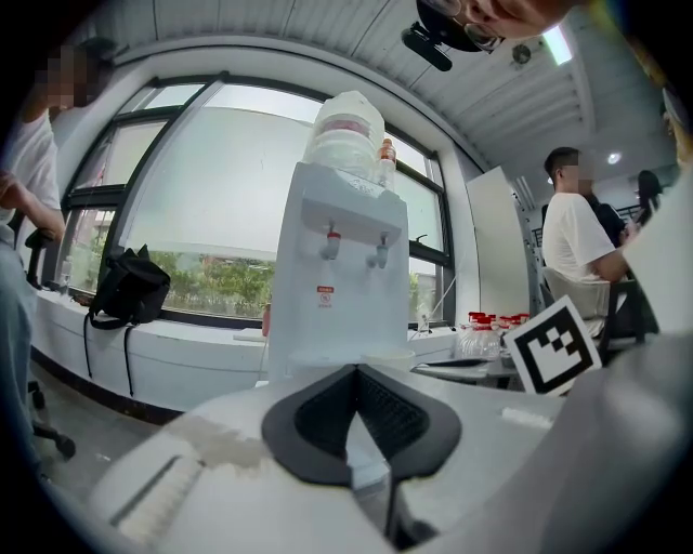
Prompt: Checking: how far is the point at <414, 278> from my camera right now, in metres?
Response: 1.4m

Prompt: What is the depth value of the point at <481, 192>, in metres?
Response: 1.2m

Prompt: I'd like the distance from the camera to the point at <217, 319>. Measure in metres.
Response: 0.6m

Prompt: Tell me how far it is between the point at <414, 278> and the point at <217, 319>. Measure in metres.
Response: 1.4m

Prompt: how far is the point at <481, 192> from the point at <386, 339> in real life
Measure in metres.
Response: 1.8m

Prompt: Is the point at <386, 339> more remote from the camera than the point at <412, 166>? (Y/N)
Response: N

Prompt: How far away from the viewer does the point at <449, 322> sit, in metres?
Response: 1.4m

